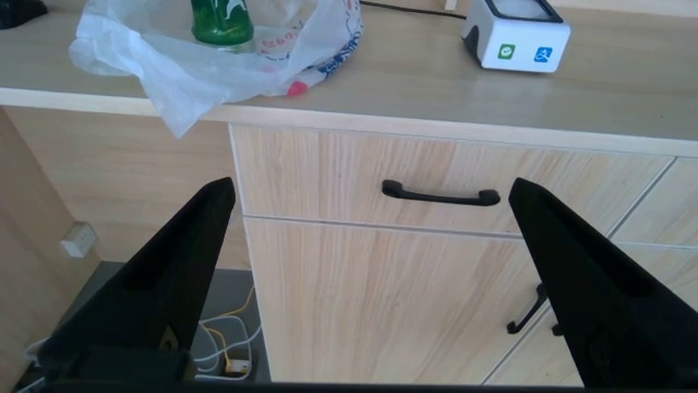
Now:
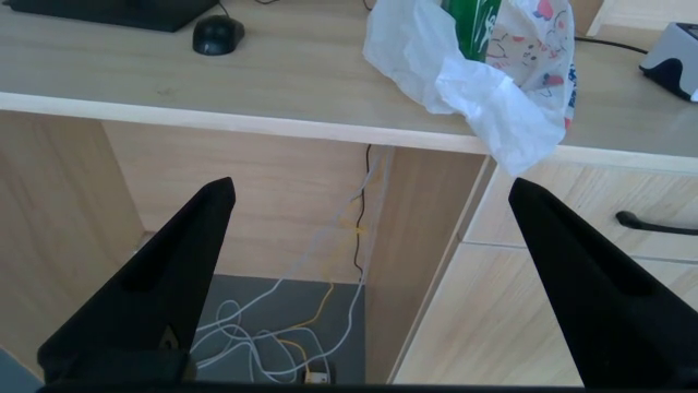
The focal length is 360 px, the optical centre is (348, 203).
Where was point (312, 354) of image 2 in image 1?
[233, 341]
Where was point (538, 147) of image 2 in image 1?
[192, 105]
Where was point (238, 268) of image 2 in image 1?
hidden
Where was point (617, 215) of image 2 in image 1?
[382, 185]
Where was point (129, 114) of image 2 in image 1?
out of view
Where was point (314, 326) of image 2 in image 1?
[242, 314]
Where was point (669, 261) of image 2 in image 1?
[470, 235]
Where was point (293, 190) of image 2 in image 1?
[206, 178]
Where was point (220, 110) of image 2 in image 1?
out of view
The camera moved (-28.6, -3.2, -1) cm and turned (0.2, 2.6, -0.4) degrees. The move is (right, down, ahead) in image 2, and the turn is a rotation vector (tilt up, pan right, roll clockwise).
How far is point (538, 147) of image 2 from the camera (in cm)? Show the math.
Same point in image 1: (192, 105)
Lens distortion: small
Corrected for the turn = (192, 105) rotated by (-0.2, -2.6, 0.4) degrees = (173, 103)
Parallax in x = 173 − 538 = -365 px
Pixels from centre = 173 − 348 = -175 px
Depth = (focal length × move right − pixels from centre × move ahead) / parallax = (360 × (-28.6) − (-175) × (-1)) / (-365) = (-10296 − 175) / (-365) = -10471 / (-365) = 28.7 cm
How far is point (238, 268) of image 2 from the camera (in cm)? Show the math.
Same point in image 1: hidden, so can't triangulate
Estimated depth ≈ 120.3 cm
